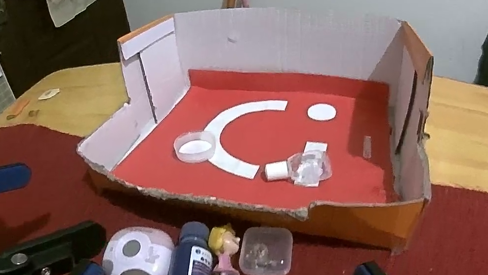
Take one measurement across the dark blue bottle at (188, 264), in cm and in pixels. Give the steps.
True size ≈ 2.6 cm
Edge pixels: (170, 263), (213, 267)
Size in the image = √((213 − 170)² + (267 − 263)²) = 43 px
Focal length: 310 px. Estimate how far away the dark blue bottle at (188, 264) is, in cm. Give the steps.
Depth = focal length × true size ÷ size in the image = 310 × 2.6 ÷ 43 = 18.7 cm
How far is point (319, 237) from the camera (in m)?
0.21
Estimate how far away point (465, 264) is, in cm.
16.6
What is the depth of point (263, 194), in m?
0.24
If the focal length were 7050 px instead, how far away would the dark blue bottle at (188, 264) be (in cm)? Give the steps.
Depth = focal length × true size ÷ size in the image = 7050 × 2.6 ÷ 43 = 426.3 cm
